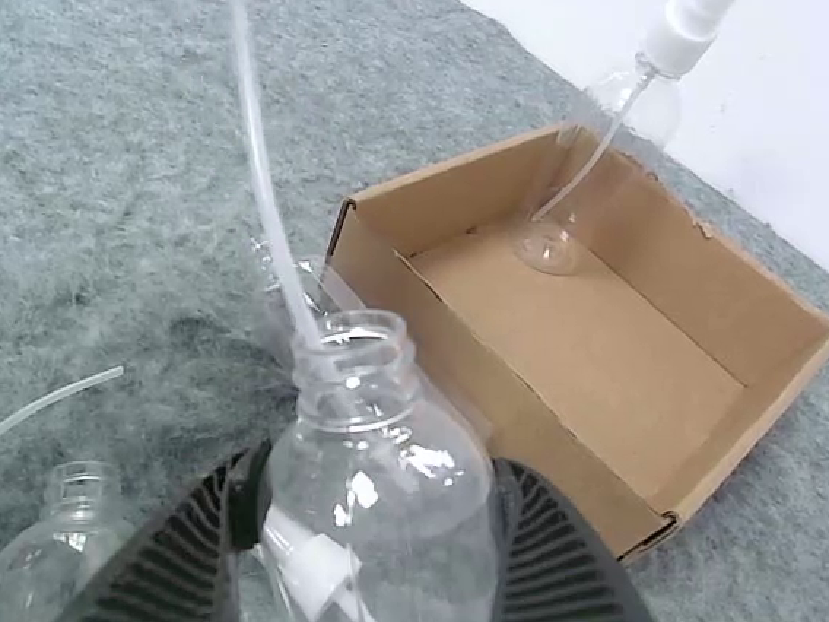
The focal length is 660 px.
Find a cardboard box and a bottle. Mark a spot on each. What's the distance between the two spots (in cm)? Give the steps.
Cardboard box: pixel (634, 375), depth: about 35.9 cm
Bottle: pixel (626, 113), depth: about 32.3 cm
Difference in the image plane: about 13.2 cm
Depth difference = 35.9 - 32.3 = 3.6 cm
Distance = sqrt(difference in the image plane^2 + depth difference^2) = sqrt(13.2^2 + 3.6^2) = 13.7 cm
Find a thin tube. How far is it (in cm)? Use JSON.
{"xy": [8, 424], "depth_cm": 22.7}
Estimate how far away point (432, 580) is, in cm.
12.1
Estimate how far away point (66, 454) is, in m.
0.230
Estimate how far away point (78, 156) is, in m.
0.332
